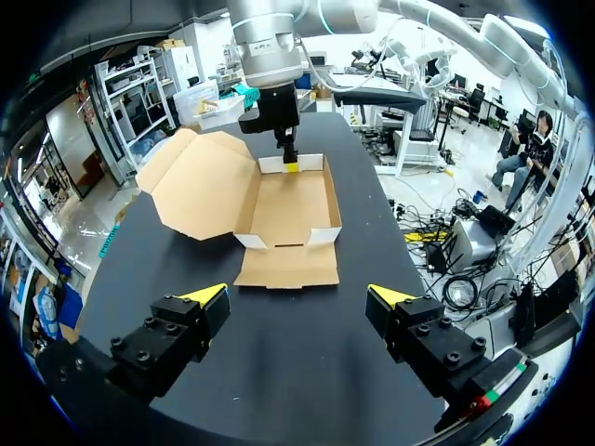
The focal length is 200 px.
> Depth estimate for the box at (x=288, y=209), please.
approximately 13.6 inches
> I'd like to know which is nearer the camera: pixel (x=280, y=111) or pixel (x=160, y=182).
pixel (x=160, y=182)
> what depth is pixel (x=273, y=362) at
approximately 7.1 inches
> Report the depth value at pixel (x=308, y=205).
approximately 13.7 inches
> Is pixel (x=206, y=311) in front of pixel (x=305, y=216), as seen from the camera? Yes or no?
yes
